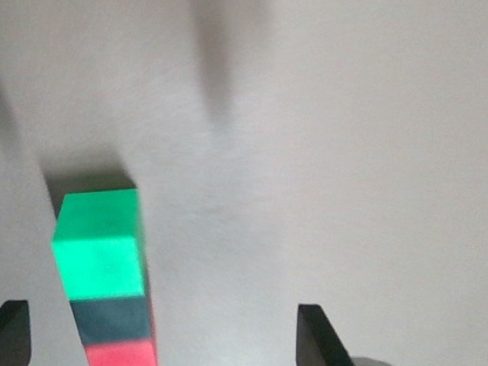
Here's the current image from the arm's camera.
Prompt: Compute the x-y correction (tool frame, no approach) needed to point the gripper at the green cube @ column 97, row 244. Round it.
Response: To line the gripper up with the green cube @ column 97, row 244, it should move 1 inch to the left and 1 inch up.

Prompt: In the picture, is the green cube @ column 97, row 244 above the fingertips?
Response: Yes.

